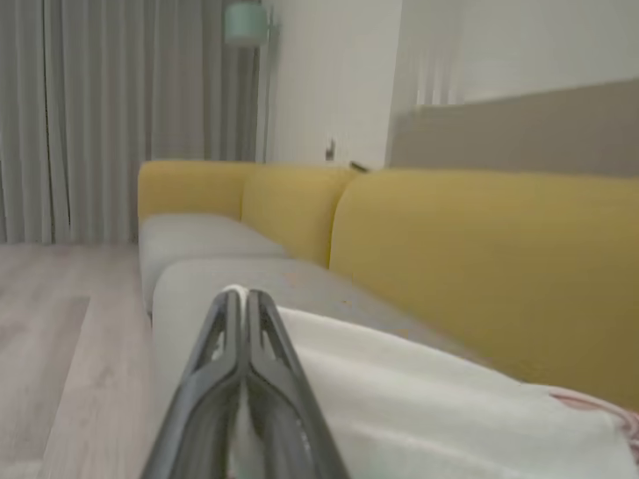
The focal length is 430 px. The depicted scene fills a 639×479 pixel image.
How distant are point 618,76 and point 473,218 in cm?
69.8

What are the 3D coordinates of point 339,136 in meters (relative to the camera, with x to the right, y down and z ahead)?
(0.086, -0.495, 2.155)

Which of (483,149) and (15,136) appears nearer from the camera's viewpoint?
(483,149)

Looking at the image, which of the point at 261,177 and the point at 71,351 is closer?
the point at 71,351

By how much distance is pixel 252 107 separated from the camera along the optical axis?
3422 millimetres

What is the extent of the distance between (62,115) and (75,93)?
0.590 feet

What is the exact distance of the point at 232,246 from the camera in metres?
1.581

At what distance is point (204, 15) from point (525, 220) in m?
3.092

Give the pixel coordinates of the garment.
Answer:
[467, 453]

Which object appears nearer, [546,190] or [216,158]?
[546,190]

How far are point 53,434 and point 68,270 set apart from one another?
1581mm

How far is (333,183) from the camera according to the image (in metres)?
1.572

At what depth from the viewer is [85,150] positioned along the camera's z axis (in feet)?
9.663

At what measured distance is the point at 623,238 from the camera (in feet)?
2.254

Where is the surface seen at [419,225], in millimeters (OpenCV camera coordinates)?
(234, -31, 1096)

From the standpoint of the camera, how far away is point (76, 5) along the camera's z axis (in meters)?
2.794

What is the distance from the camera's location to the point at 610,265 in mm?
692

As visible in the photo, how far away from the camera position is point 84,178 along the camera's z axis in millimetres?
2968
